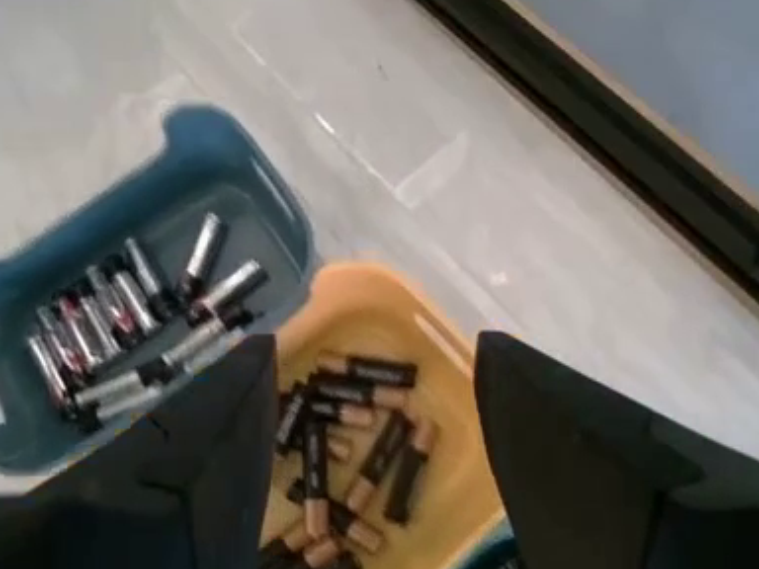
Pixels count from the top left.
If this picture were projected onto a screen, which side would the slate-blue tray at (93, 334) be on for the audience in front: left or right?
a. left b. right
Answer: a.
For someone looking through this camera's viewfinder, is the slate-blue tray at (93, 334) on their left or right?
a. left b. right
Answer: a.
